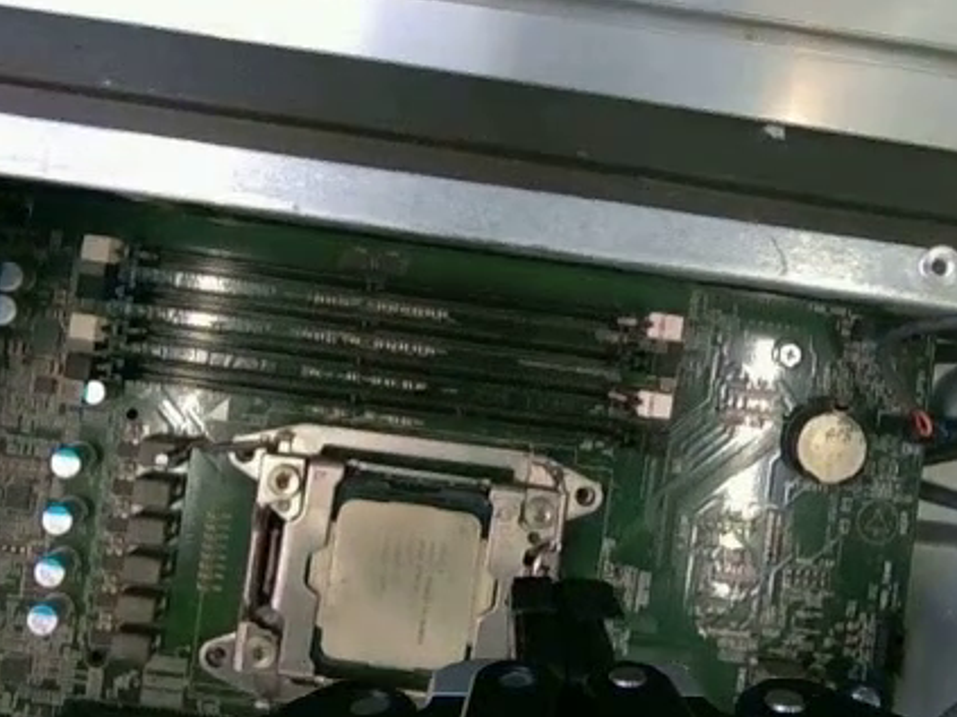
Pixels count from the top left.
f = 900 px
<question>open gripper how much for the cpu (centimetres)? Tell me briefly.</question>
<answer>Just about 4.6 cm.</answer>
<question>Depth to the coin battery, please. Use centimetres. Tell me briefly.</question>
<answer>It's roughly 25.3 cm from the lens.</answer>
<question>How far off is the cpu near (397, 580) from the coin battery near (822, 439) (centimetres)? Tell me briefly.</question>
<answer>~12.5 cm</answer>
